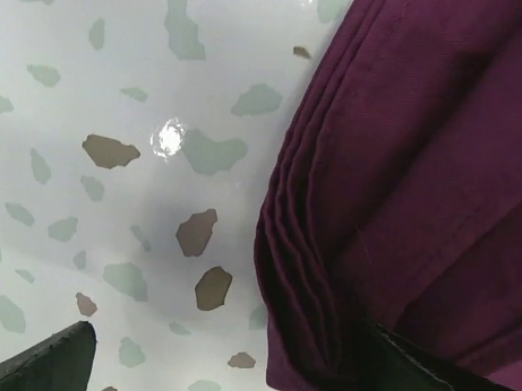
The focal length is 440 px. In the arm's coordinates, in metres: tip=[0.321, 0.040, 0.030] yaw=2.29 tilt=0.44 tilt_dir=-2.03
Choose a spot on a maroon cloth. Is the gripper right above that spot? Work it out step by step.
Maroon cloth: pixel (434, 208)
Spot straight below the gripper: (234, 299)
Error right in the image ≈ 0.062 m
Error up in the image ≈ 0.042 m
Image right, in the arm's axes = (cos(yaw), sin(yaw)) = (cos(2.29), sin(2.29)) = (-0.659, 0.752)
Image up, in the arm's axes = (-sin(yaw), cos(yaw)) = (-0.752, -0.659)
Move = error right * image right + error up * image up = 0.062 * (-0.659, 0.752) + 0.042 * (-0.752, -0.659) = (-0.072, 0.019) m
Target = tip + move = (0.321, 0.040) + (-0.072, 0.019) = (0.249, 0.059) m
Length of the move = sqrt((-0.072)^2 + 0.019^2) = 0.074 m
Lined up (within 0.02 m)? 0.074 >= 0.02, so no
